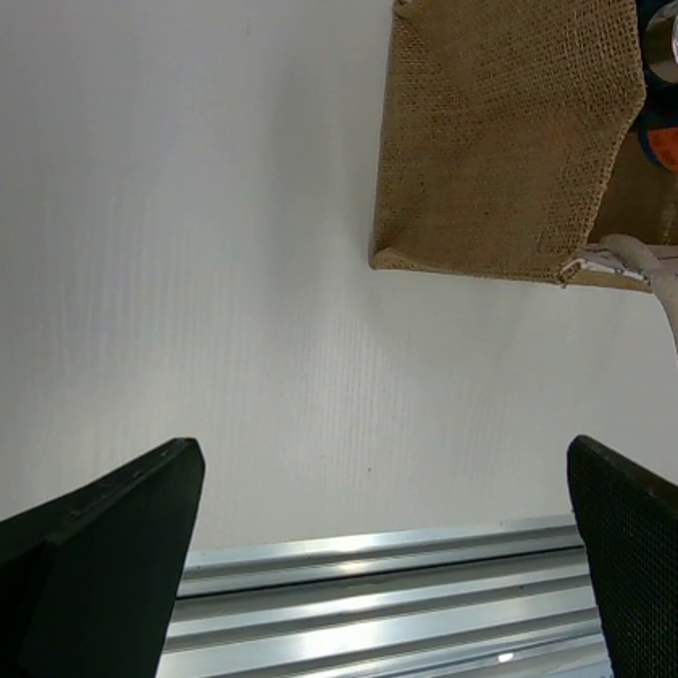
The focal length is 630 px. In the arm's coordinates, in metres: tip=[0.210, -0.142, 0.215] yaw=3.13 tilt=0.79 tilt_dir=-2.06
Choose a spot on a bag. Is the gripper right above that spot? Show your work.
Bag: at (512, 160)
Going straight down, the gripper lands at: (221, 345)
Offset right in the image: about 0.099 m
Offset up in the image: about 0.083 m
Image right, in the arm's axes = (cos(yaw), sin(yaw)) = (cos(3.13), sin(3.13)) = (-1.000, 0.012)
Image up, in the arm's axes = (-sin(yaw), cos(yaw)) = (-0.012, -1.000)
Move = offset right * image right + offset up * image up = 0.099 * (-1.000, 0.012) + 0.083 * (-0.012, -1.000) = (-0.100, -0.082) m
New position = tip + move = (0.210, -0.142) + (-0.100, -0.082) = (0.110, -0.224) m
Length of the move = sqrt((-0.100)^2 + (-0.082)^2) = 0.129 m
Lined up (within 0.02 m)? 0.129 >= 0.02, so no
